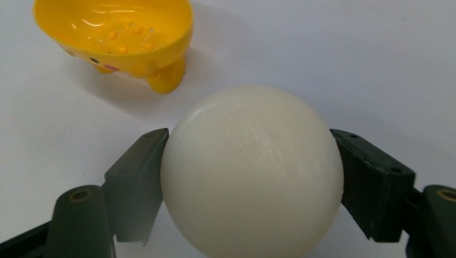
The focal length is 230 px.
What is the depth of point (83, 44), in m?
0.180
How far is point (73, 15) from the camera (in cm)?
18.5
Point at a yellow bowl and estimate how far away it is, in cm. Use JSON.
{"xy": [128, 36], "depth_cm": 18.7}
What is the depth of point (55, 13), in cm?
17.6
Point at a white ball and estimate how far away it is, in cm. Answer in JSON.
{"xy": [252, 173], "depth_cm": 6.8}
